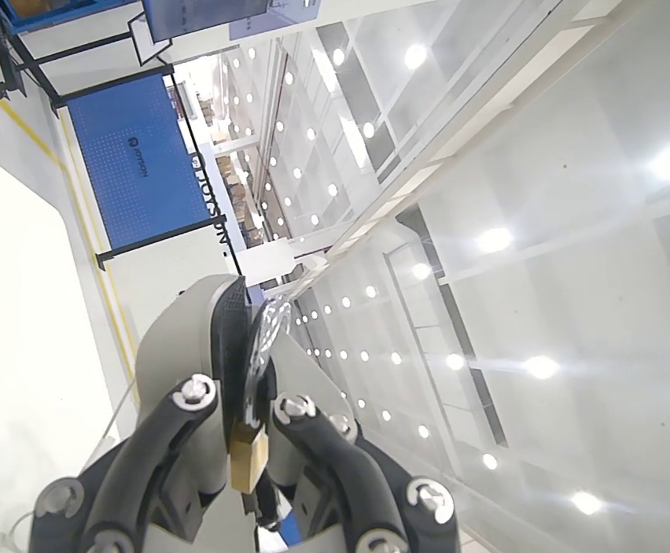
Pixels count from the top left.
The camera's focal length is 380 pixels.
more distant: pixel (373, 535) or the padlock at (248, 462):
padlock at (248, 462)
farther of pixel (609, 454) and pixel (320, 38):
pixel (320, 38)
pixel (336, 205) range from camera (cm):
653
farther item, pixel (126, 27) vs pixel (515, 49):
pixel (515, 49)
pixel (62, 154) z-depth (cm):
274
